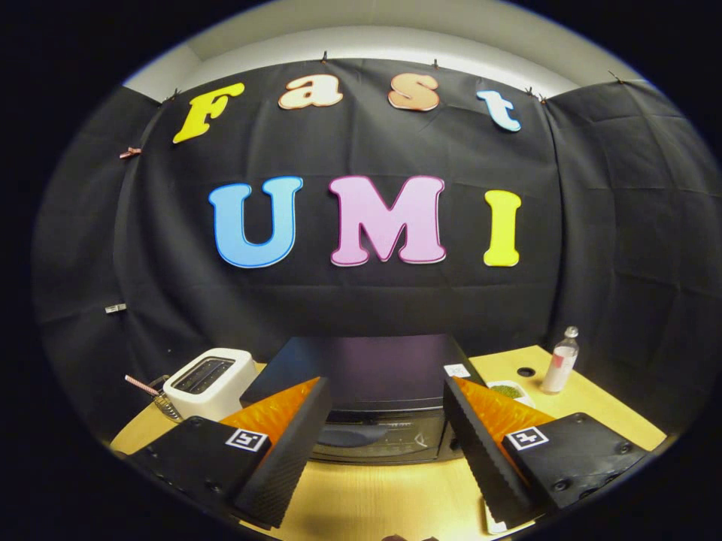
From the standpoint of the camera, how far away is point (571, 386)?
0.353 m

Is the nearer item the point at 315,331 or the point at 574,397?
the point at 574,397

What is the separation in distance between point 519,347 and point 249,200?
3.924ft

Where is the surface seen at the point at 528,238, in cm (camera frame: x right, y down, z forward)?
(64.0, -15.1, 78.8)

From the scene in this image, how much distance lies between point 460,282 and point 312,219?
1.755 feet

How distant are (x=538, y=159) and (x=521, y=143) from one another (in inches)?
4.35

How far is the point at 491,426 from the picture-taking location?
7.1 centimetres

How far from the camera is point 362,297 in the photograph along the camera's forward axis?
757mm

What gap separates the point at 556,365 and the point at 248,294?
872 mm

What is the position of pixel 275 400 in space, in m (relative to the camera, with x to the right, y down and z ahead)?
(-0.047, 0.077, 0.108)

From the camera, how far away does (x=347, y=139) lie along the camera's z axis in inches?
27.90

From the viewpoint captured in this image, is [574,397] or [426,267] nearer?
[574,397]

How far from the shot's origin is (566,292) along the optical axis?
2.558 feet

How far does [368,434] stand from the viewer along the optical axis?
228 mm

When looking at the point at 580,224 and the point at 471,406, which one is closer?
the point at 471,406

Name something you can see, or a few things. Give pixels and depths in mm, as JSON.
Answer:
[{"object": "boxy black toaster oven", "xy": [379, 398], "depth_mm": 245}]

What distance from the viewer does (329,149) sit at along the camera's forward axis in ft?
2.322

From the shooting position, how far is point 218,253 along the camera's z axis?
71.1 centimetres
